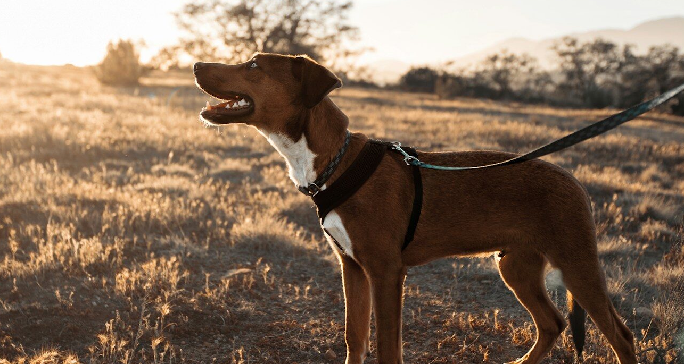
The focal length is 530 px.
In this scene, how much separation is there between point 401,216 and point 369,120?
50.7ft

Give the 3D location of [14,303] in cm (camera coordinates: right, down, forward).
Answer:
(-279, 104, 457)

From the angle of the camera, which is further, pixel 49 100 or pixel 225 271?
pixel 49 100

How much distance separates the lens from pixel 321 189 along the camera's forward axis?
3.27 meters

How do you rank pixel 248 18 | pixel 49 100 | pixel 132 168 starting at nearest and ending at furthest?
pixel 132 168
pixel 49 100
pixel 248 18

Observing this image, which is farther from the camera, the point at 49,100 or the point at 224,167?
the point at 49,100

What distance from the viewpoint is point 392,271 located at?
10.4 feet

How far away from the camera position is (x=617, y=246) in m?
6.19

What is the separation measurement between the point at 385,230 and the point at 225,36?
40.7 metres

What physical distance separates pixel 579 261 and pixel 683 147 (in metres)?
13.7

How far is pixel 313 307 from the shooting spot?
486cm

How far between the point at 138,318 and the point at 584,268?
3441 millimetres

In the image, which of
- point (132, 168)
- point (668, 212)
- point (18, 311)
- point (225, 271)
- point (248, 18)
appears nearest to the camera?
point (18, 311)

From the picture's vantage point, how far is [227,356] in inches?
156

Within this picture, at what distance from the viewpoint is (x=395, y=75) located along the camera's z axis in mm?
74366

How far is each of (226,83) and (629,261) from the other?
481 cm

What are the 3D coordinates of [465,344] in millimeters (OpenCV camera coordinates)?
(997, 1308, 4262)

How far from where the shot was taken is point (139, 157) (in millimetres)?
11239

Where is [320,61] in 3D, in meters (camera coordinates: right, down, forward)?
(-1.76, -9.84, 43.07)

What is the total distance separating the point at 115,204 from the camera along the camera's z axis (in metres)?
7.33

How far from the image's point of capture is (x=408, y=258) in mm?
3321

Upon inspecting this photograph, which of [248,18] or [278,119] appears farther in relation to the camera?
[248,18]

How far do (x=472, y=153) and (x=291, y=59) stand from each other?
1.32m
